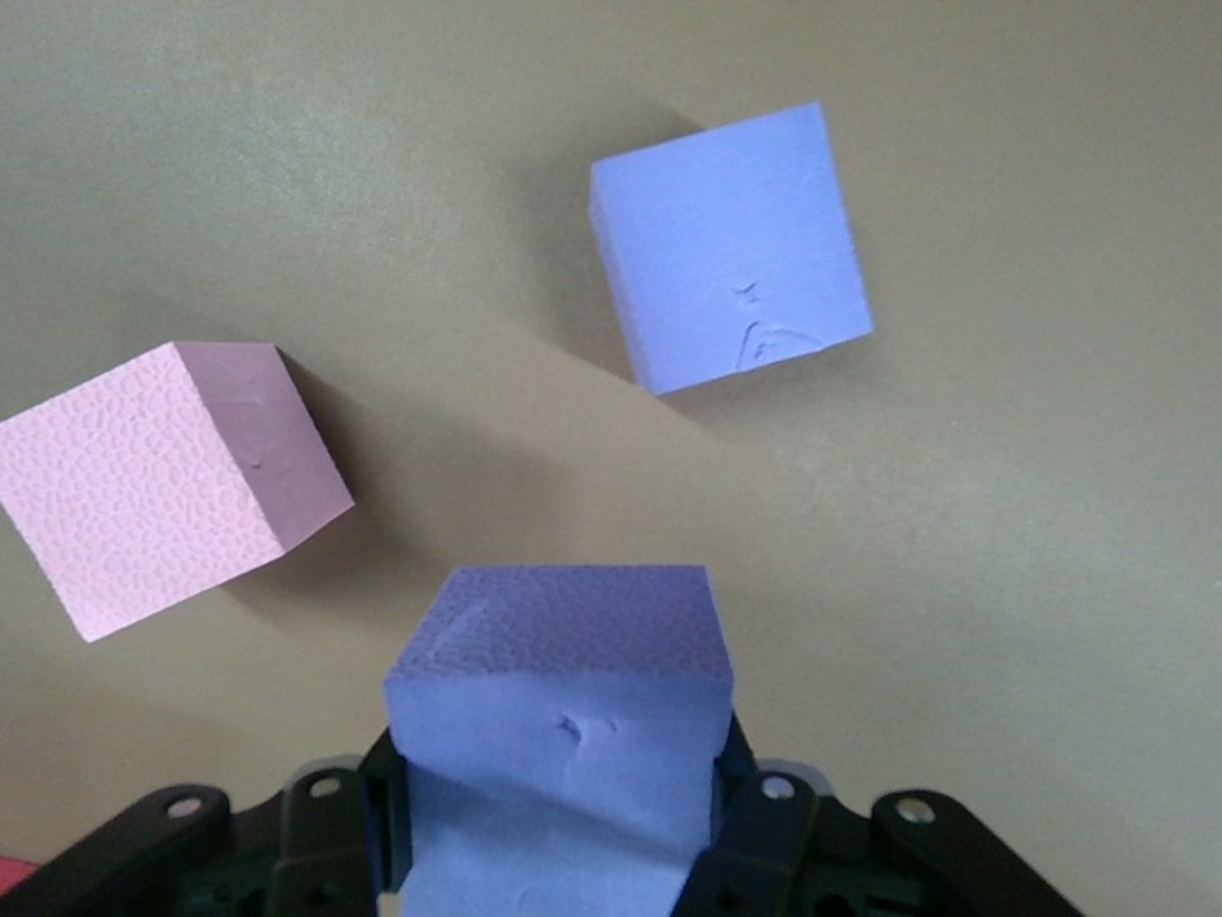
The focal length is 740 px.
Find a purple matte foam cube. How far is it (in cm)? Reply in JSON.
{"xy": [558, 734], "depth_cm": 12.3}
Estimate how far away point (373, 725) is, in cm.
26.6
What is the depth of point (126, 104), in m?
0.23
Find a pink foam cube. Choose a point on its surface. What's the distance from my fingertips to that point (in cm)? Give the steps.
Where the fingertips would meet: pixel (570, 746), depth: about 16.4 cm
Pink foam cube: pixel (168, 480), depth: about 18.9 cm
Forward = object depth - fingertip depth = 18.9 - 16.4 = 2.5 cm
Right of the fingertips: about -10.5 cm
Down from the fingertips: about -5.9 cm
Total distance = sqrt(forward^2 + right^2 + down^2) = sqrt(2.5^2 + (-10.5)^2 + (-5.9)^2) = 12.3 cm
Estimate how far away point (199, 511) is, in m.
0.19
